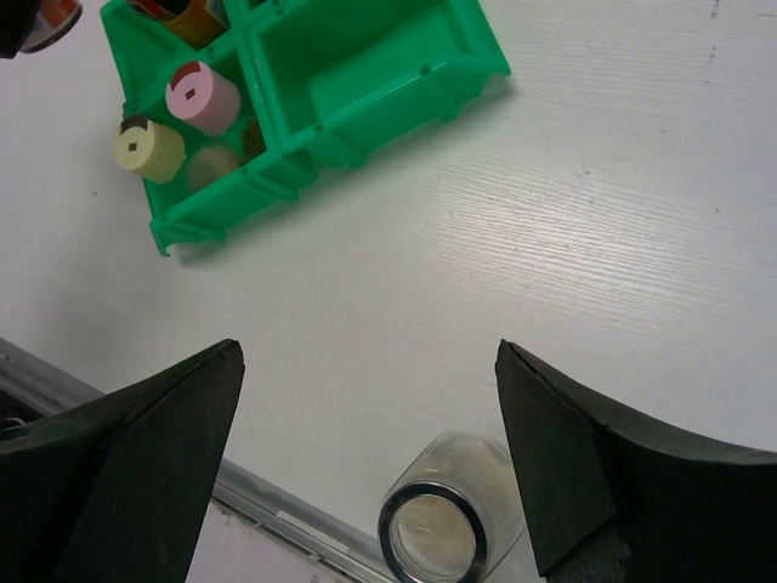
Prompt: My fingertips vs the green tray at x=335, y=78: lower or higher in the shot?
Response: lower

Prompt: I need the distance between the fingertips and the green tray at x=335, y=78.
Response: 37.4 cm

